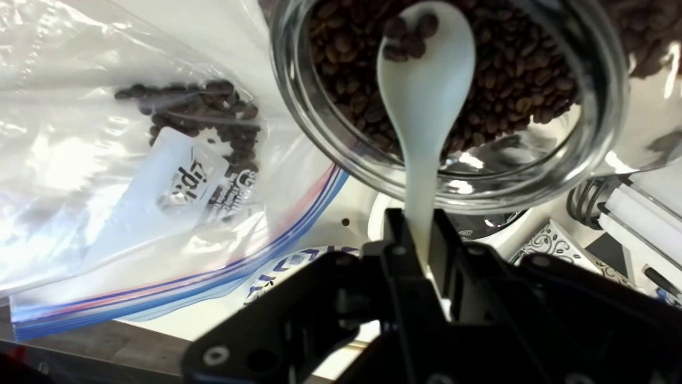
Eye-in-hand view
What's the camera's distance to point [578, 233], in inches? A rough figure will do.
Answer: 22 in
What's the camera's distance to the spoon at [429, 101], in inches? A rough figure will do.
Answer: 6 in
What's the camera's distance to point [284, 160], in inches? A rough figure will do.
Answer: 12 in
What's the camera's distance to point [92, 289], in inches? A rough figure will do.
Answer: 10 in
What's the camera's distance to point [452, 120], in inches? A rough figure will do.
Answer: 6 in
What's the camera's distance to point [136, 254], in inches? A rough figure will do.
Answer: 9 in
